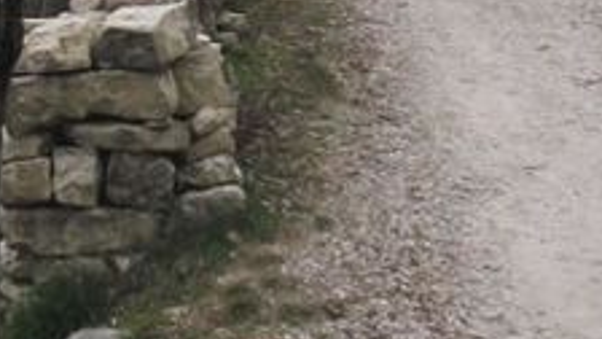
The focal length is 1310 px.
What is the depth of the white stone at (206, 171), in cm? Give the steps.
Edges: (177, 180), (242, 173)
Actual size ~ 27.2 cm
Size in the image = sqrt((242 - 177)**2 + (180 - 173)**2) = 65 px
Depth = focal length * actual size / size in the image = 1310 * 27.2 / 65 = 548.2 cm
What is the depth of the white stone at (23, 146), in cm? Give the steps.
Edges: (2, 147), (49, 149)
Actual size ~ 19.1 cm
Size in the image = sqrt((49 - 2)**2 + (149 - 147)**2) = 47 px
Depth = focal length * actual size / size in the image = 1310 * 19.1 / 47 = 532.4 cm
